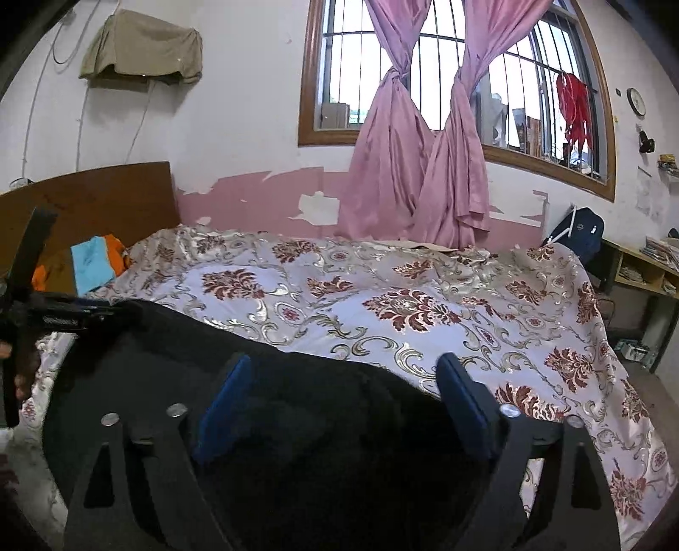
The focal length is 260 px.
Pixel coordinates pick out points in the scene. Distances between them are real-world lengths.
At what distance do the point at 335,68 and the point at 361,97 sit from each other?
22.2 cm

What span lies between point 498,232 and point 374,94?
2.889 ft

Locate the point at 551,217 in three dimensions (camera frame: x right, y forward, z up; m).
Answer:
(1.037, 0.944, 0.341)

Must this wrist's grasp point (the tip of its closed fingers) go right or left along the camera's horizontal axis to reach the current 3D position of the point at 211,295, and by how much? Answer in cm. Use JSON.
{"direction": "left", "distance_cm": 29.4}

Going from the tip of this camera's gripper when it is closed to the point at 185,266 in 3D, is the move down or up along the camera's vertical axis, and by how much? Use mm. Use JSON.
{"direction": "up", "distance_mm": 117}

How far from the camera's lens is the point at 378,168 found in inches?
40.87

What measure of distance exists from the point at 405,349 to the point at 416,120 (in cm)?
101.7

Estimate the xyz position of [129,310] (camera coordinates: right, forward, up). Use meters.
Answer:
(-0.205, 0.194, -0.023)

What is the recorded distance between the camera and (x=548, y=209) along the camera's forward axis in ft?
3.07

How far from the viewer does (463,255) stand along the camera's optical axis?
95.9 centimetres

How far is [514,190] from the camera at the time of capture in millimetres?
959

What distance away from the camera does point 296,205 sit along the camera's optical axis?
48.96 inches

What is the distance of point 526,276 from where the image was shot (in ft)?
2.73

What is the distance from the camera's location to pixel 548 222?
37.66 inches

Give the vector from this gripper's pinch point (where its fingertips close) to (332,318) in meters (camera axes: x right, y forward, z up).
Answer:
(-0.016, 0.383, -0.027)

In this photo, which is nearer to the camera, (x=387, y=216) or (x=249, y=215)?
(x=387, y=216)

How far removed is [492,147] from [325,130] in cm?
77.9

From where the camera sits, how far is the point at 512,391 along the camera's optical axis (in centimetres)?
35.6

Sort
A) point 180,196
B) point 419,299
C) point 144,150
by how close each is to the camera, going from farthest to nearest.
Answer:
1. point 180,196
2. point 144,150
3. point 419,299

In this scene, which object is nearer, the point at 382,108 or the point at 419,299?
the point at 419,299

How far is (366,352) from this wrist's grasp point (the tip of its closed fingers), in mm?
281

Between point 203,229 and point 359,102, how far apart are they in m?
1.00

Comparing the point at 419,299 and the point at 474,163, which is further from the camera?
the point at 474,163

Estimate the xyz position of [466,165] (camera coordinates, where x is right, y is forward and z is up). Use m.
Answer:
(0.537, 0.935, 0.517)

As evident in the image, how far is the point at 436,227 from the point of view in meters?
1.06

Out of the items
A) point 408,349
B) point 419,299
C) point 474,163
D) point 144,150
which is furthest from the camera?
point 144,150

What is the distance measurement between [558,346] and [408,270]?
0.54m
